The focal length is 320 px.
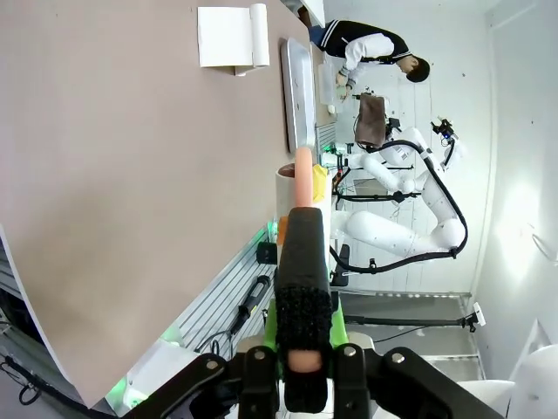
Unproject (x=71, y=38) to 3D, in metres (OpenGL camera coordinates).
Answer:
(-0.192, 0.163, -0.217)

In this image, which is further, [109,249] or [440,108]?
[440,108]

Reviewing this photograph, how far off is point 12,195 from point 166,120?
0.228m

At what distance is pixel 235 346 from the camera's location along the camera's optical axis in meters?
0.886

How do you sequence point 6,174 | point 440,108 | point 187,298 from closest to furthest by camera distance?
point 6,174
point 187,298
point 440,108

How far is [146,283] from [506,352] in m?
3.484

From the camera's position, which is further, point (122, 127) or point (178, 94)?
point (178, 94)

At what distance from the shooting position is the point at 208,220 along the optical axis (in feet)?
1.617

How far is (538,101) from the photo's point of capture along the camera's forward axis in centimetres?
206.5

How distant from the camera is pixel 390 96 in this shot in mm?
3536

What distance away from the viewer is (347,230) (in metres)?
1.134

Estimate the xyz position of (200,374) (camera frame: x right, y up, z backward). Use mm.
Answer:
(-24, -49, -87)

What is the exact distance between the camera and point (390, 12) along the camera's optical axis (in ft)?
10.472

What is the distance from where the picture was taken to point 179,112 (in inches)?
15.71

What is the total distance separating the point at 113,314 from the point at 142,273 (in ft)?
0.208

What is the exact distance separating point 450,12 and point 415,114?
1.460 meters

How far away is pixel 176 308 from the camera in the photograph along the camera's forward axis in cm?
40.7
